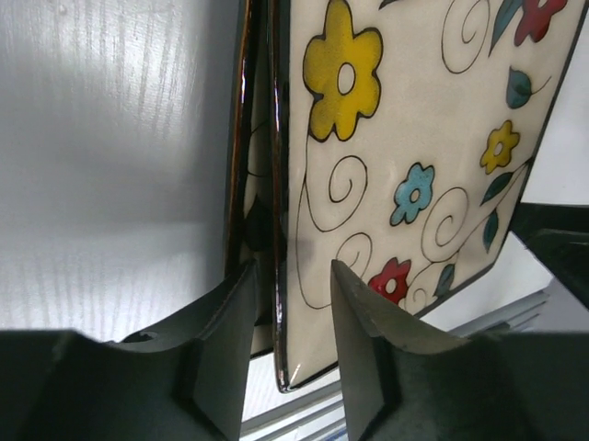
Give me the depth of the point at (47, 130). 10.6 centimetres.
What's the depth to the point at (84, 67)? 10.5 centimetres.
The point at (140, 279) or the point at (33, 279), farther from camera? The point at (140, 279).
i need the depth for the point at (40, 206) 11.4 centimetres.
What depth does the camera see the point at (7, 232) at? 11.2 centimetres.
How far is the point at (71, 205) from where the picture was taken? 11.9 centimetres.
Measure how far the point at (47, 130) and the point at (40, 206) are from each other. 2.5 centimetres.
